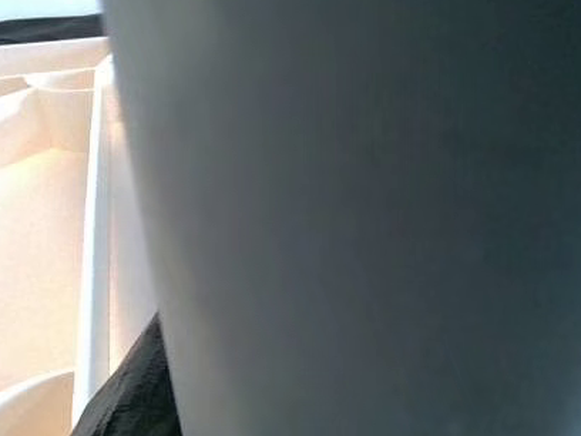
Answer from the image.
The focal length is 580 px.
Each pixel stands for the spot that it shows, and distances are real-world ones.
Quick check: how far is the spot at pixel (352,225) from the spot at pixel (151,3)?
0.027 m

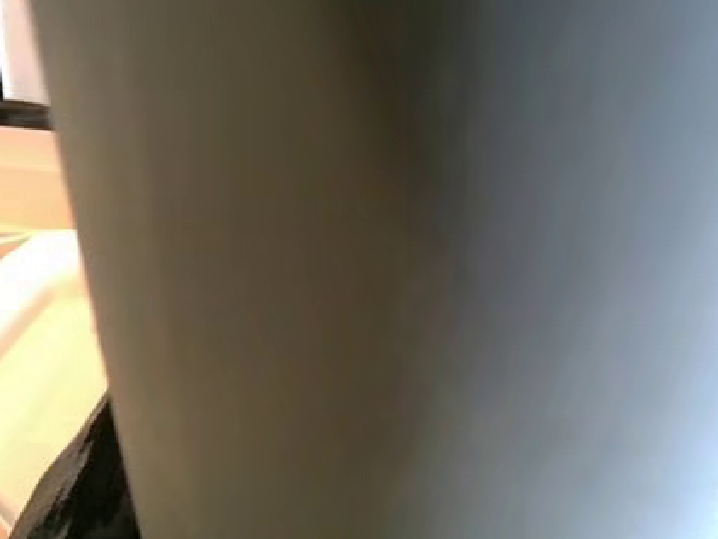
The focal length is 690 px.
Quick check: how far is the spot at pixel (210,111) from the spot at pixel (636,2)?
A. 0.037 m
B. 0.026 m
B. 0.026 m

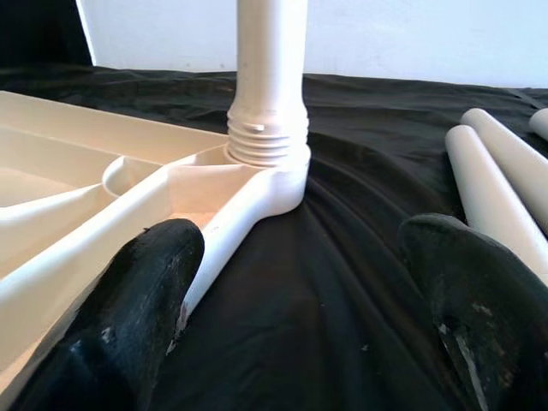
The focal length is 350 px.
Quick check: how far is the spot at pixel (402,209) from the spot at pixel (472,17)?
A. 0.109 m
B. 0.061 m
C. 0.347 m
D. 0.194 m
C. 0.347 m

